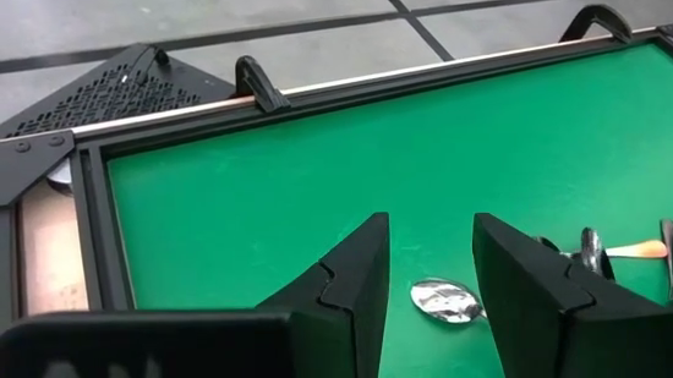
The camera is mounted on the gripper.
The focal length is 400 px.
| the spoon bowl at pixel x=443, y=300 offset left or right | right 3 centimeters |
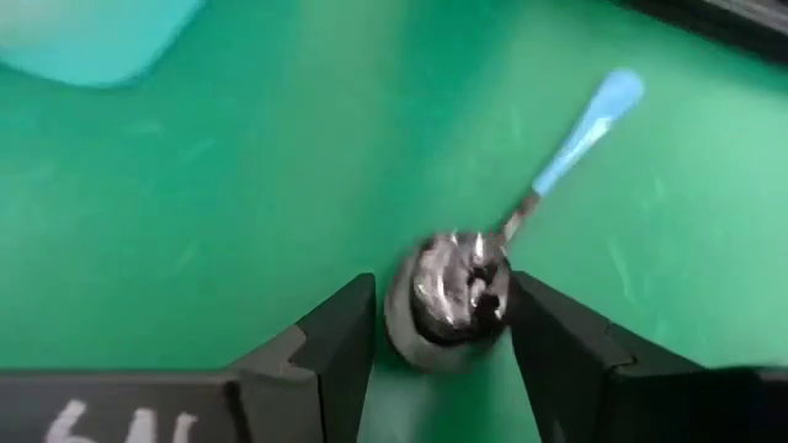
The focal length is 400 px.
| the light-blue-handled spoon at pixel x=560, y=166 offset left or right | right 5 centimeters |
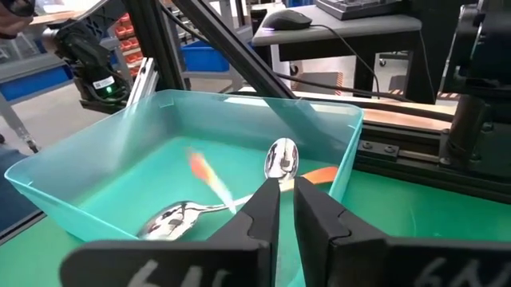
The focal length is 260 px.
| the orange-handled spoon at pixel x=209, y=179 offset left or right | left 6 centimeters |
